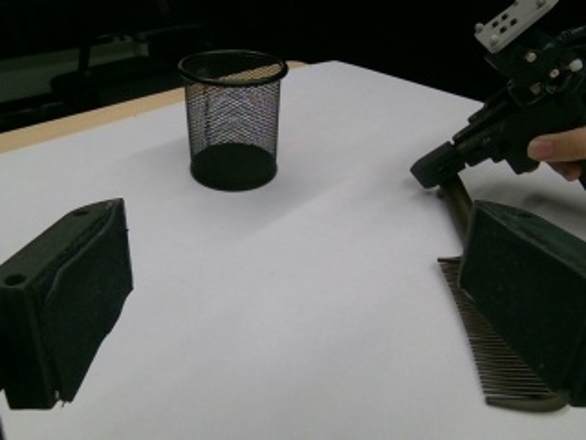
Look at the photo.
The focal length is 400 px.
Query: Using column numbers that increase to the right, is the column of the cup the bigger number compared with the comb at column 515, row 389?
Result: No.
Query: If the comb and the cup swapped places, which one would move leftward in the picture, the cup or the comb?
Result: The comb.
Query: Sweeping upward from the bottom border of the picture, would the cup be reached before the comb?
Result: No.
